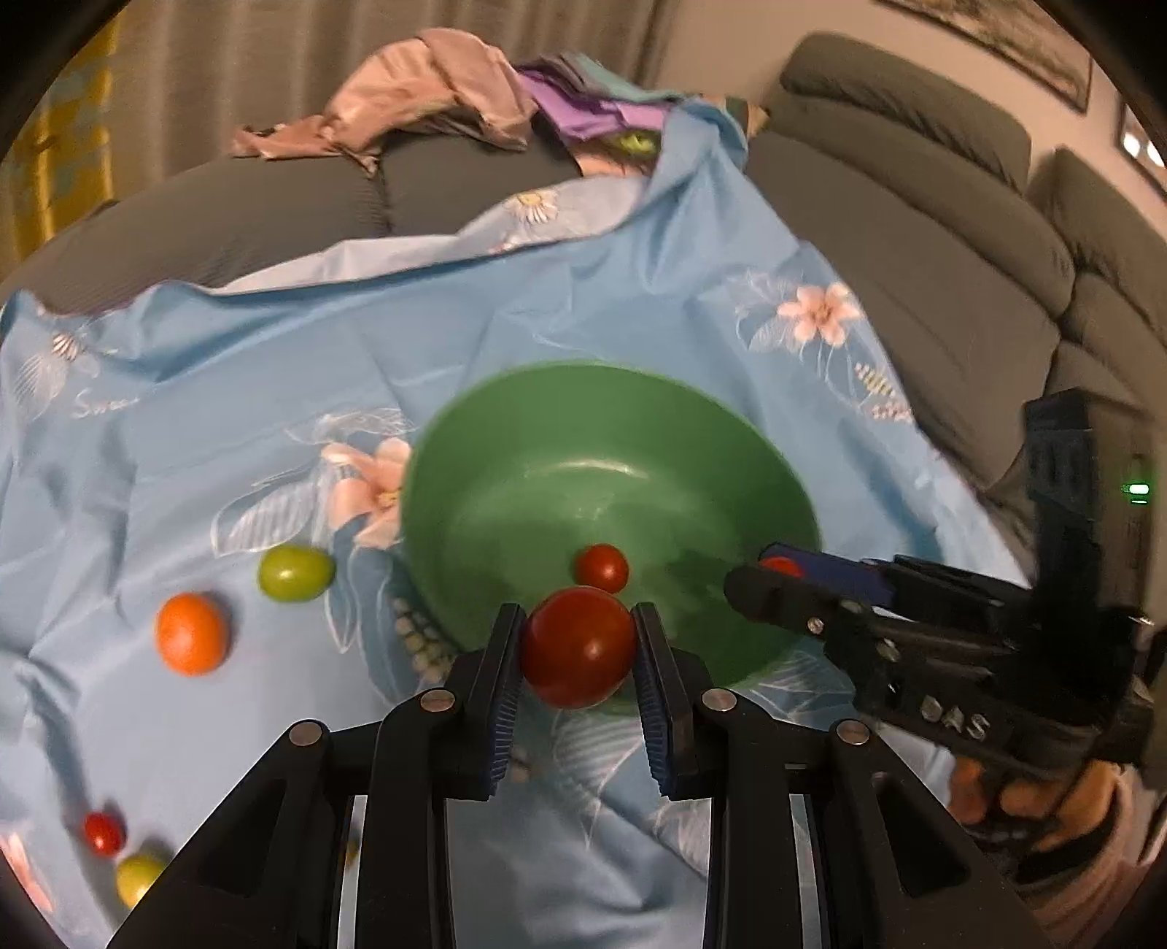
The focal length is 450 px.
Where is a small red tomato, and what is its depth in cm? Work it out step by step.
Pixel: (602, 568)
Edges: (574, 559), (629, 574)
Span in pixels = √((629 - 574)² + (574 - 559)²) = 57 px
True span ≈ 3.2 cm
Distance from the camera = focal length · true span / span in pixels = 450 · 3.2 / 57 = 25.3 cm
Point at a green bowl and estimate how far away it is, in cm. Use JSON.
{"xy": [511, 468], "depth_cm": 27.9}
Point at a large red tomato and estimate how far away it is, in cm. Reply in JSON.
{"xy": [577, 647], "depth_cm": 10.0}
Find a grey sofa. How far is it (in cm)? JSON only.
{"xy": [912, 241], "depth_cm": 50.1}
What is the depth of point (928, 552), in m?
0.316
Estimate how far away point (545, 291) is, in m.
0.420
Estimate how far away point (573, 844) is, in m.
0.142
